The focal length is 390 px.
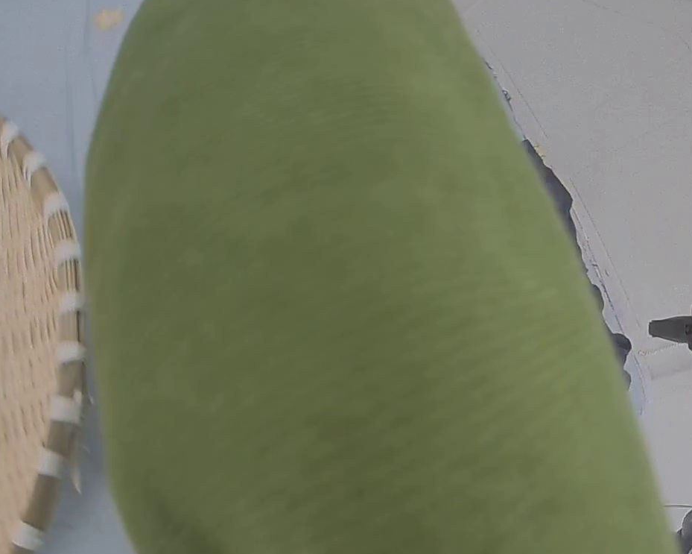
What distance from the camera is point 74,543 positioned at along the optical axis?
0.151 metres

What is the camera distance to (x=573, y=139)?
0.970 meters

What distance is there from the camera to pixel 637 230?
853mm

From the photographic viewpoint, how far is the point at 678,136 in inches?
29.57

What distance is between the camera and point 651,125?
801 mm

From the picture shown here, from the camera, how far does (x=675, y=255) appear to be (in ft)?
2.551

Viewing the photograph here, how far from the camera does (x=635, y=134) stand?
0.836m

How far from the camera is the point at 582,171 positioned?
0.960m
